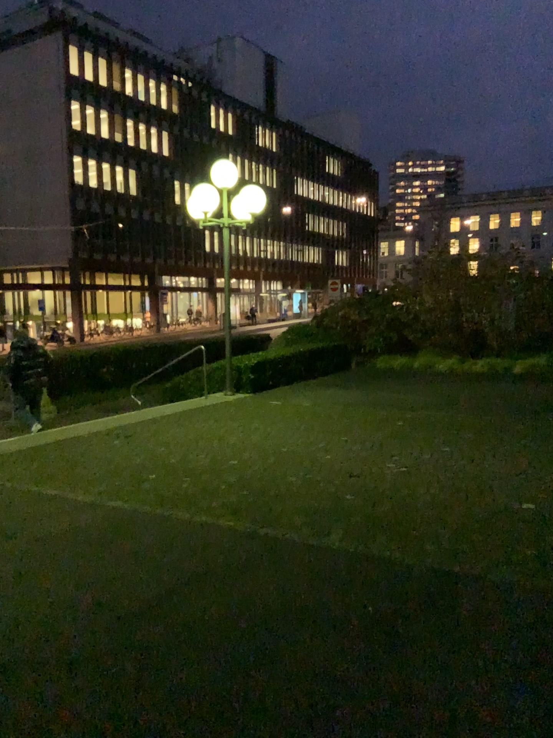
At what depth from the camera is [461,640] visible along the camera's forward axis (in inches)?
115

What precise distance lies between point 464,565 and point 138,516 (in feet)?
7.99

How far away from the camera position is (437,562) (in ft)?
12.4

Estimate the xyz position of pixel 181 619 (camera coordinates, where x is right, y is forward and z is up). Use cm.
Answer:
(-49, 319, -134)

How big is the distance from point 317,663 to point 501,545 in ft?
5.92

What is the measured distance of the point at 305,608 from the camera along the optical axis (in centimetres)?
327

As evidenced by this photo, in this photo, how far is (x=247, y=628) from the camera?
308cm

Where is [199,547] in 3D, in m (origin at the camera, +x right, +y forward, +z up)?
(-0.51, 4.12, -1.25)

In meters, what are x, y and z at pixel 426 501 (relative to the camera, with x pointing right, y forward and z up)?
(1.19, 4.86, -1.11)

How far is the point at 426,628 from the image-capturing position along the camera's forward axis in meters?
3.03

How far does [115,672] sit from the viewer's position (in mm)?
2748

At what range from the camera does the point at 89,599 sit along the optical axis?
11.3 feet

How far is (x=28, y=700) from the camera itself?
2.56 m

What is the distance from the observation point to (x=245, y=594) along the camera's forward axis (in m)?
3.45
